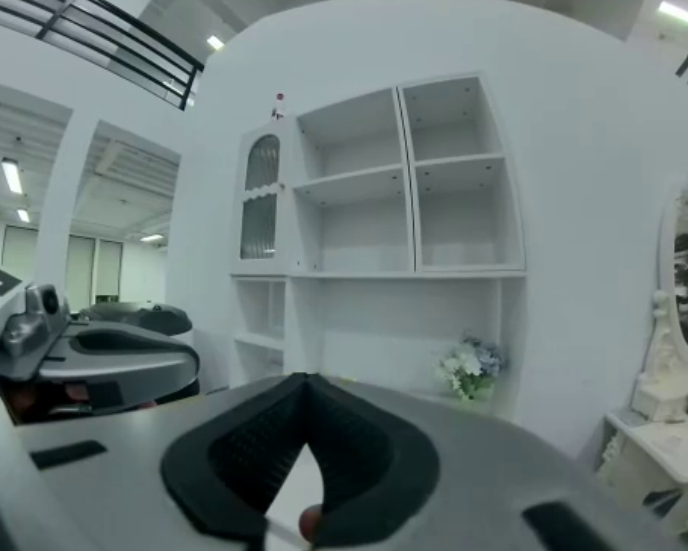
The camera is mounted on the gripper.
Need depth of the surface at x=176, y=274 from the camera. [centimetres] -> 148.4 centimetres.
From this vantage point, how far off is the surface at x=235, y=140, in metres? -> 1.275 metres.
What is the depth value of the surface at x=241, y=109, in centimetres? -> 128.0 centimetres.
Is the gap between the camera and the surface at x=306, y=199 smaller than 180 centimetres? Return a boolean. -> True
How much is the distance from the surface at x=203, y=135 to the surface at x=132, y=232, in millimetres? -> 4911 millimetres.
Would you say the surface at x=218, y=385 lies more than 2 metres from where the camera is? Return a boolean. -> False
